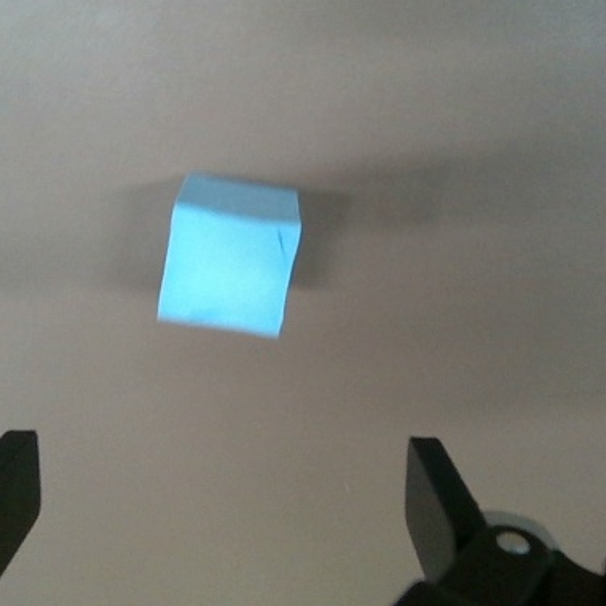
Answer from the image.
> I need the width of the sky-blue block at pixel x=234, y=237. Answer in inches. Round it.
2
